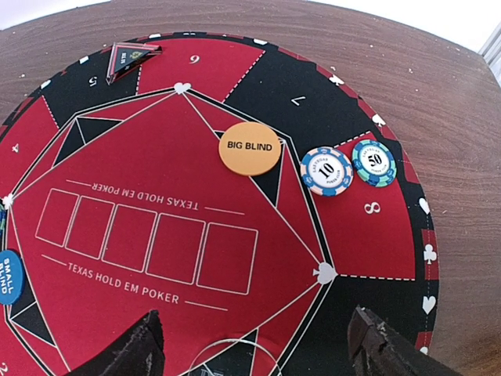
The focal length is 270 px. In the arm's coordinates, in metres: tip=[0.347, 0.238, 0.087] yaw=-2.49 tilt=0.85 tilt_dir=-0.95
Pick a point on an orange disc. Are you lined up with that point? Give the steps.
Orange disc: pixel (249, 145)
Spot straight below the gripper: (254, 317)
Gap right in the picture ≈ -0.004 m
Gap up in the picture ≈ 0.127 m
Picture right, in the arm's axes = (cos(yaw), sin(yaw)) = (cos(-2.49), sin(-2.49)) = (-0.795, -0.606)
Picture up, in the arm's axes = (-sin(yaw), cos(yaw)) = (0.606, -0.795)
Move = gap right × picture right + gap up × picture up = -0.004 × (-0.795, -0.606) + 0.127 × (0.606, -0.795) = (0.080, -0.099) m
New position = tip + move = (0.347, 0.238) + (0.080, -0.099) = (0.427, 0.139) m
Distance to move = √(0.080² + (-0.099)²) = 0.127 m
Lined up (within 0.02 m)? 0.127 ≥ 0.02, so no
